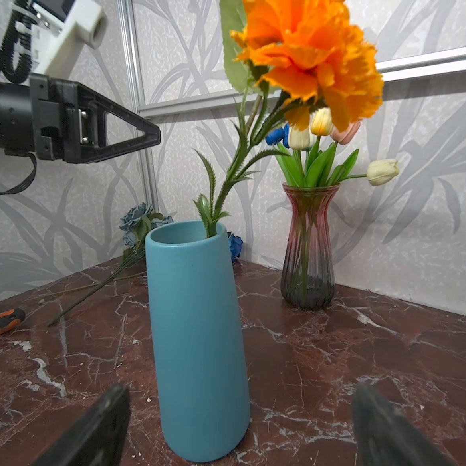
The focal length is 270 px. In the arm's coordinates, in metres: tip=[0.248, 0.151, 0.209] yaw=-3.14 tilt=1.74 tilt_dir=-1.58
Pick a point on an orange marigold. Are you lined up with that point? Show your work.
Orange marigold: pixel (312, 54)
Where the gripper would land if it went straight down: below the image
Error right in the image ≈ 0.041 m
Error up in the image ≈ 0.066 m
Image right, in the arm's axes = (cos(yaw), sin(yaw)) = (cos(-3.14), sin(-3.14)) = (-1.000, -0.002)
Image up, in the arm's axes = (-sin(yaw), cos(yaw)) = (0.002, -1.000)
Move = error right × image right + error up × image up = 0.041 × (-1.000, -0.002) + 0.066 × (0.002, -1.000) = (-0.041, -0.066) m
Goal = tip + move = (0.248, 0.151) + (-0.041, -0.066) = (0.207, 0.085) m
Distance to move = √((-0.041)² + (-0.066)²) = 0.078 m
Lined up (within 0.02 m)? 0.078 ≥ 0.02, so no
